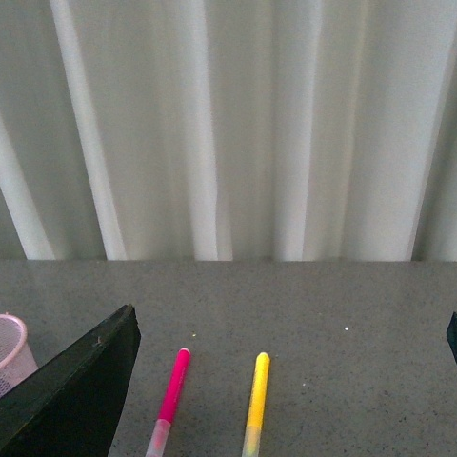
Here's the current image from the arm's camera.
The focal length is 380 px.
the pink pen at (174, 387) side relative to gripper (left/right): Left.
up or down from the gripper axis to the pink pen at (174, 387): Down.
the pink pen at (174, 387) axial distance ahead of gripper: 19.3 cm.
